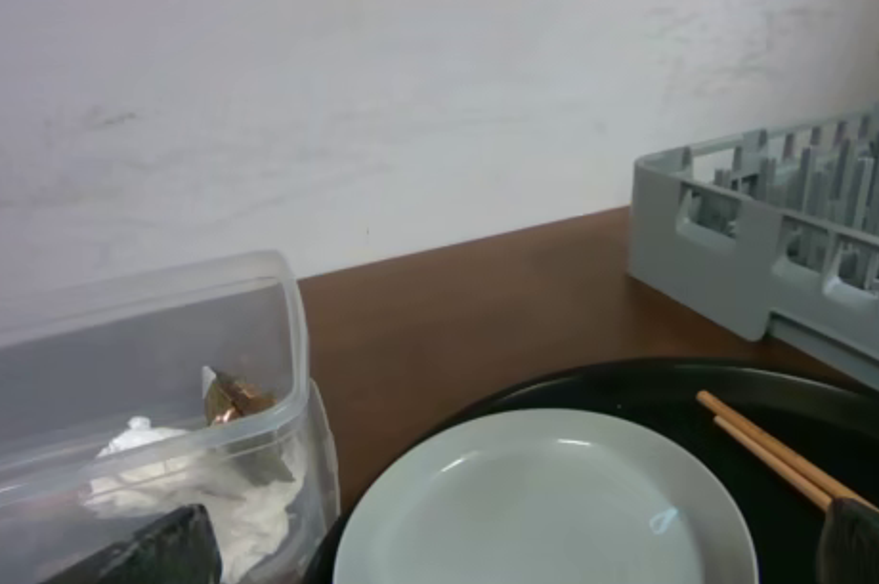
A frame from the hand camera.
Teleop question: on the wrist feed, do I drive up or down to aim at the plate @ [545, 541]?
Answer:
down
Determine if the plate @ [545, 541] is positioned left of the end effector. (yes/no)
Answer:
No
i need the depth for the plate @ [545, 541]
(in mm) Number only.
Answer:
306
